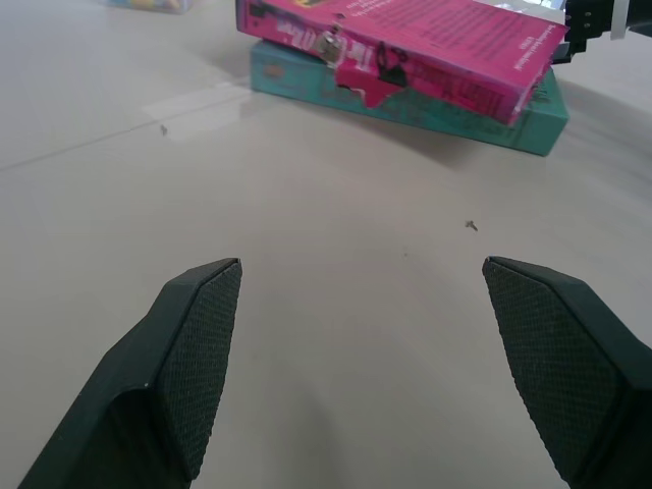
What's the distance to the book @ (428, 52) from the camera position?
0.254 m
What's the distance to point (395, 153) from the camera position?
0.271 m
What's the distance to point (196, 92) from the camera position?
0.302 m
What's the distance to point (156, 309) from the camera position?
0.070 m
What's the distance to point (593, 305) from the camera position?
0.070 m
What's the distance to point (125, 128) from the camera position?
0.258 m
